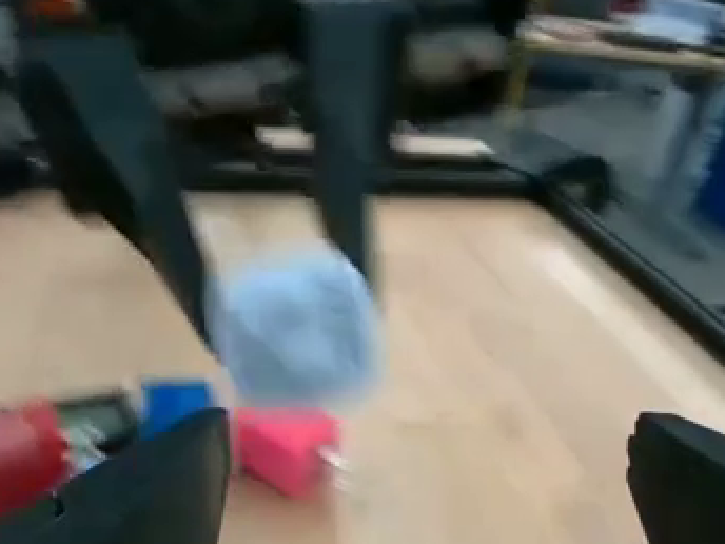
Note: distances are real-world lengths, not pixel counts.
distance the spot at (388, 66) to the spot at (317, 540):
20.4 cm
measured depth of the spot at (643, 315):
51.5 cm
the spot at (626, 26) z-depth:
268.9 cm
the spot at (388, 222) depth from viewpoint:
59.9 cm
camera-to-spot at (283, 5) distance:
18.9 cm
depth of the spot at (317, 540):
28.8 cm
